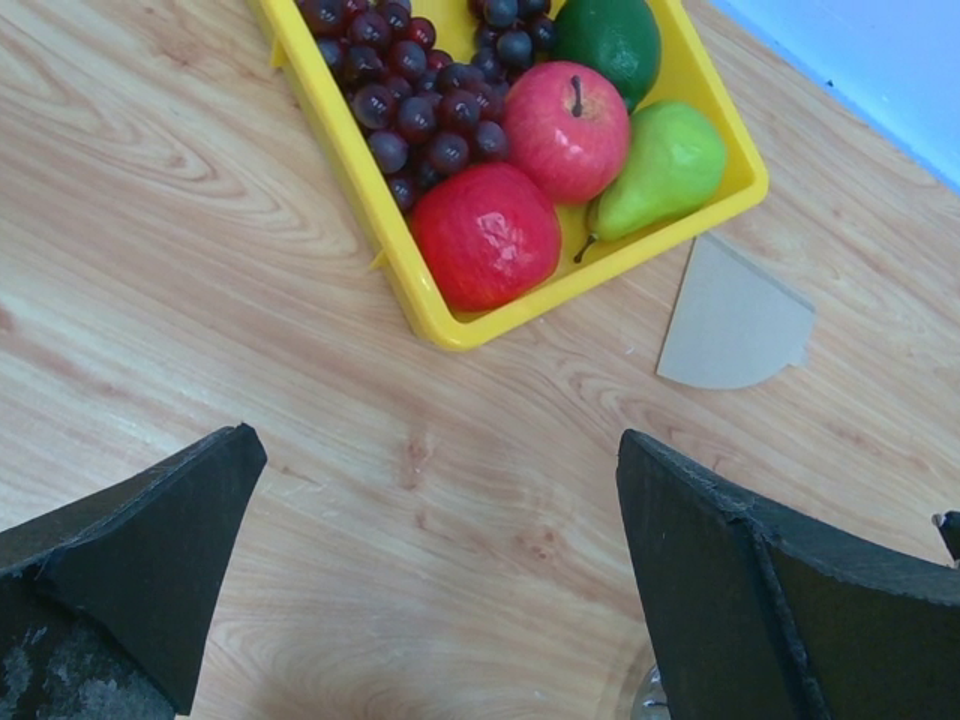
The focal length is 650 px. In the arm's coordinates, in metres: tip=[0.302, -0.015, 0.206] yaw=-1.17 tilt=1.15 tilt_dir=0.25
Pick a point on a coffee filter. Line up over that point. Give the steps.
Coffee filter: pixel (734, 323)
Where the gripper would land: (305, 482)
Offset right in the image ≈ 0.284 m
Offset up in the image ≈ 0.117 m
Image right, in the arm's axes = (cos(yaw), sin(yaw)) = (cos(-1.17), sin(-1.17)) = (0.390, -0.921)
Image up, in the arm's axes = (-sin(yaw), cos(yaw)) = (0.921, 0.390)
Move = offset right × image right + offset up × image up = 0.284 × (0.390, -0.921) + 0.117 × (0.921, 0.390) = (0.219, -0.216) m
Goal = tip + move = (0.302, -0.015) + (0.219, -0.216) = (0.521, -0.231) m
Length of the move = √(0.219² + (-0.216)²) = 0.308 m
Lined up to begin with (within 0.02 m)? 0.308 ≥ 0.02, so no
